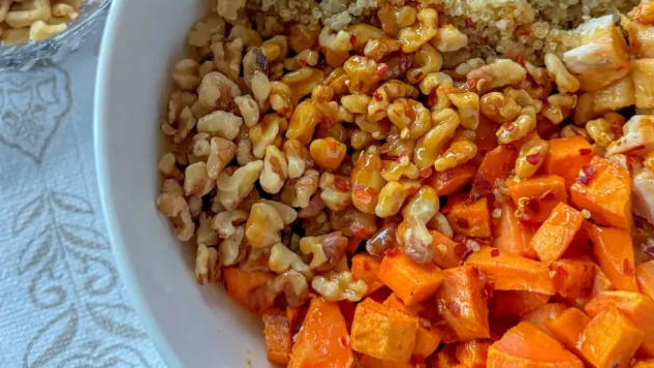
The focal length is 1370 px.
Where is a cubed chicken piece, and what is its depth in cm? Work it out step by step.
Location: (598, 54)
Endpoints: (589, 92), (608, 16)
Apparent size = √((608 − 589)² + (92 − 16)²) = 78 px
Real size ≈ 2.2 cm
Depth = focal length × real size ÷ apparent size = 1370 × 2.2 ÷ 78 = 38.6 cm
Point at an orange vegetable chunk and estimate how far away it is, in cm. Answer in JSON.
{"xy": [318, 362], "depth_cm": 36.5}
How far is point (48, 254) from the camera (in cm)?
42.9
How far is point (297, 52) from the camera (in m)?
0.400
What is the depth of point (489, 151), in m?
0.389
